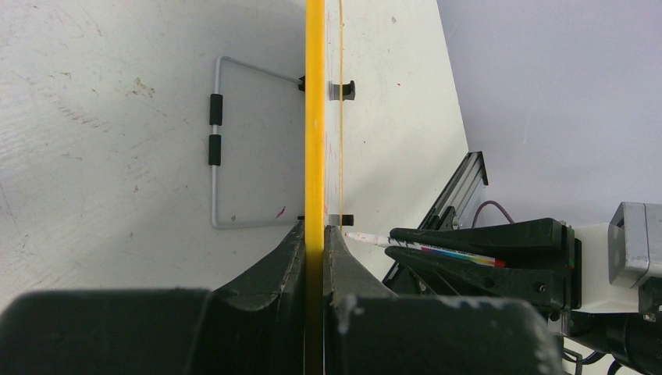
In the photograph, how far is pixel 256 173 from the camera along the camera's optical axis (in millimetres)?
326

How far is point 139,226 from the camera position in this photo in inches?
9.71

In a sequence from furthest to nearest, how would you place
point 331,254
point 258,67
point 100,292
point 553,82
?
1. point 553,82
2. point 258,67
3. point 331,254
4. point 100,292

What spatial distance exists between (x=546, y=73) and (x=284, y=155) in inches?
22.57

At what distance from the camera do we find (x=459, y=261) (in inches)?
10.05

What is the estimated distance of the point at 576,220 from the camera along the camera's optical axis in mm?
755

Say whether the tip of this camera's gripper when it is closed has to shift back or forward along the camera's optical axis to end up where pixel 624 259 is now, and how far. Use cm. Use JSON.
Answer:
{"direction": "forward", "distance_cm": 3.6}

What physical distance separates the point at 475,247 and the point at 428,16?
50.9 centimetres

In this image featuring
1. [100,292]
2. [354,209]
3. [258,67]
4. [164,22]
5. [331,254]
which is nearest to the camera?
[100,292]

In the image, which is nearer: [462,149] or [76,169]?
[76,169]

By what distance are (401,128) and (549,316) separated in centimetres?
36.6

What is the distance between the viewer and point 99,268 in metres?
0.228

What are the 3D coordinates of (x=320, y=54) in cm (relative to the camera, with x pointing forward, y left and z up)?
(11.4, 0.3, 4.7)

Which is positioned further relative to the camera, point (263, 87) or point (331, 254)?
point (263, 87)

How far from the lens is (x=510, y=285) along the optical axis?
0.761ft

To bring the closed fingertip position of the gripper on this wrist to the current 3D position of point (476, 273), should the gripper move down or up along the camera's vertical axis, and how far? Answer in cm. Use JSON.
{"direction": "down", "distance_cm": 4.3}

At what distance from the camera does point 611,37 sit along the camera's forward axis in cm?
55.6

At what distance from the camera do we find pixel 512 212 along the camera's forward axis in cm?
84.1

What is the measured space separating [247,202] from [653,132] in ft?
2.350

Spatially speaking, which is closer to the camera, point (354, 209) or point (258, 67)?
point (258, 67)

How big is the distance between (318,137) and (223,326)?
0.081 metres

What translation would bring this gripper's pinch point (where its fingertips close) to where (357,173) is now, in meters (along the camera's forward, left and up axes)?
(0.300, -0.043, 0.042)

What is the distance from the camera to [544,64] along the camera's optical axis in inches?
24.82

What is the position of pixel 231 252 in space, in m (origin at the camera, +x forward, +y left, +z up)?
(0.305, 0.088, -0.055)

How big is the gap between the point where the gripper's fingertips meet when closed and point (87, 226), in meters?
0.173

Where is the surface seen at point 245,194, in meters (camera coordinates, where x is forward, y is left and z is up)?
(0.317, 0.078, -0.002)

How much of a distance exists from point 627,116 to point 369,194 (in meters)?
0.518
